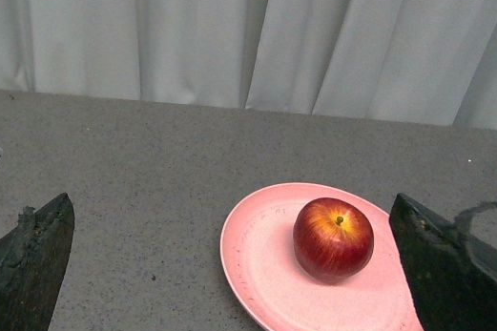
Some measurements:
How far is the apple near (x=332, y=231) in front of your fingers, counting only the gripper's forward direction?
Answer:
Still 19.9 centimeters.
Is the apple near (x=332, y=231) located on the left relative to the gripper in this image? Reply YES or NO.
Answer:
NO.
